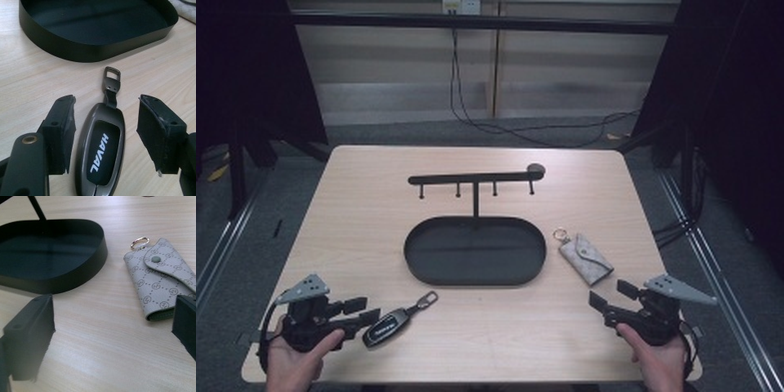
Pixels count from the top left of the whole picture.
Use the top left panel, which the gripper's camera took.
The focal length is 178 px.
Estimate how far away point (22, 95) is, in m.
0.173
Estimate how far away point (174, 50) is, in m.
0.309
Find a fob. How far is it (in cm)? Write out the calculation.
Location: (106, 108)
Opposite edges: (81, 129), (124, 136)
Size in the image = √((124 − 81)² + (136 − 129)²) = 44 px
Physical size ≈ 3.9 cm
Depth = focal length × physical size / size in the image = 178 × 3.9 / 44 = 15.8 cm
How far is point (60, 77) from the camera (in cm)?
19.9
